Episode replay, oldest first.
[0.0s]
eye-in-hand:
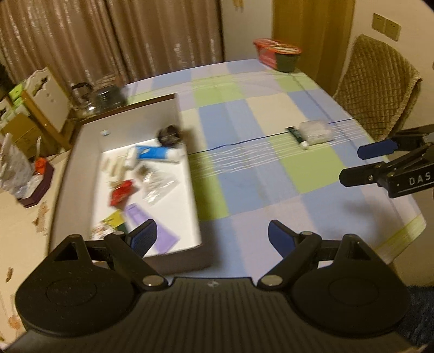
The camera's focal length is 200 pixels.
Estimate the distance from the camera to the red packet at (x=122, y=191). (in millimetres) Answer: 376
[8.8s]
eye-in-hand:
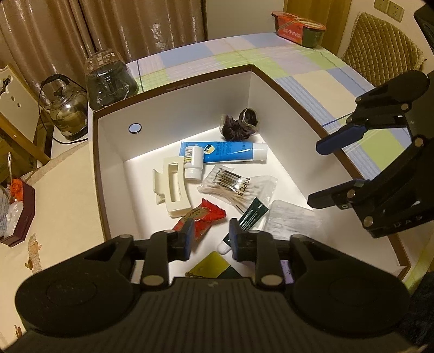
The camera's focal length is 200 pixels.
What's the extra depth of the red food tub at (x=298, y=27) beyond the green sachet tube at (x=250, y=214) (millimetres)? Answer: 245
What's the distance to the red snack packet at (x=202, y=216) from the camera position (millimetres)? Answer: 237
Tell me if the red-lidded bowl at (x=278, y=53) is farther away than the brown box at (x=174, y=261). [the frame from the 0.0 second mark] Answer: Yes
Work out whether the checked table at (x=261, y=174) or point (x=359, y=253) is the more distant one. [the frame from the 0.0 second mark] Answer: checked table at (x=261, y=174)
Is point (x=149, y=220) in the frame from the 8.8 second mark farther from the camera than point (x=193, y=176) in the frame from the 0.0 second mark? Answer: No
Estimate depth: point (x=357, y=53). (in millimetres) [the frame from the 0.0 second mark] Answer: 675
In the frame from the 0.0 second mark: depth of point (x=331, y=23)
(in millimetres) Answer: 658
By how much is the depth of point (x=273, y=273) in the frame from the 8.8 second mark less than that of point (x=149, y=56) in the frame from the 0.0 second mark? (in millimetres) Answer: 1294
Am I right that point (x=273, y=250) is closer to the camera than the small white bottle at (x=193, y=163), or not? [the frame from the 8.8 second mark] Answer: Yes
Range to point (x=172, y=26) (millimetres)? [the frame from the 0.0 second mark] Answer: 1223
